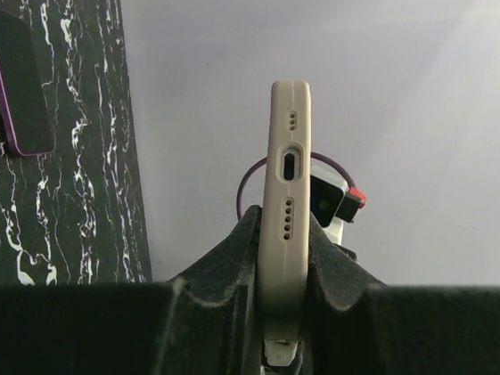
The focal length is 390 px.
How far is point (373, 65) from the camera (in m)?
0.810
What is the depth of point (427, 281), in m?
0.811
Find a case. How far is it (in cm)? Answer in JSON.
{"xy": [286, 178], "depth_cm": 10.6}
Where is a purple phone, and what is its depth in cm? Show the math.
Pixel: (14, 79)
Edge pixels: (1, 9), (33, 155)
Apparent span = sqrt((33 - 1)^2 + (155 - 9)^2) = 149 px
Physical span: about 14.8 cm
Depth = focal length * physical span / apparent span = 390 * 14.8 / 149 = 38.7 cm
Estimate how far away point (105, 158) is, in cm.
59.8
